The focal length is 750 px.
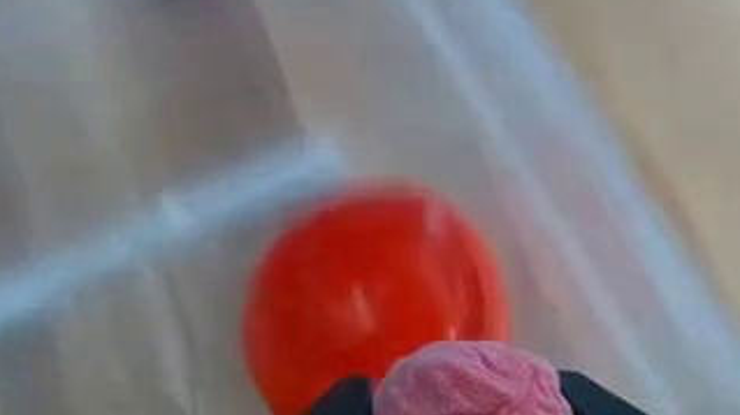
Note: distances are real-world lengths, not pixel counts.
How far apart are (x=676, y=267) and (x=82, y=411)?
144mm

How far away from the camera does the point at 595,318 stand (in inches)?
7.06

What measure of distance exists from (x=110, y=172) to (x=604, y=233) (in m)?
0.12

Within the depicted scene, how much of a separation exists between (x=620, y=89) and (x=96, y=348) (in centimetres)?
14.9

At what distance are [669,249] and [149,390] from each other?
13.0 cm

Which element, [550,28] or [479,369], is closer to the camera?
[479,369]

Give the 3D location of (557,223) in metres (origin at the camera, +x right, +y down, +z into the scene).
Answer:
(0.047, 0.004, 0.188)

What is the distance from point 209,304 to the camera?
17.3 cm

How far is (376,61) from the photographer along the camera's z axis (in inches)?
8.00

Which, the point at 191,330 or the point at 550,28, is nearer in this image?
the point at 191,330

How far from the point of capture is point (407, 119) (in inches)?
7.75

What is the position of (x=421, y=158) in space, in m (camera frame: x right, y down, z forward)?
(0.013, -0.012, 0.192)

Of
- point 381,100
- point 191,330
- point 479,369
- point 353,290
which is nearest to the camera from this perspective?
point 479,369

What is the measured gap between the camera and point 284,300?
0.443 feet

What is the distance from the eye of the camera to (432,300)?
0.436 feet

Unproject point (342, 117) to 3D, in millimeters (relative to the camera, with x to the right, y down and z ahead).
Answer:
(-7, -22, 195)

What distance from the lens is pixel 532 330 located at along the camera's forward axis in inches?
6.97

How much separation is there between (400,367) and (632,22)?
0.16 meters

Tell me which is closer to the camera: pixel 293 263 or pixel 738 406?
pixel 293 263

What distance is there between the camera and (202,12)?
0.20 m

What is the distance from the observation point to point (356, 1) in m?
0.21

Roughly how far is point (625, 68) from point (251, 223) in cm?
11.0

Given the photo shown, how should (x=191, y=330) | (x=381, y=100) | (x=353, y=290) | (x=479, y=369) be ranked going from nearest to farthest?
(x=479, y=369)
(x=353, y=290)
(x=191, y=330)
(x=381, y=100)
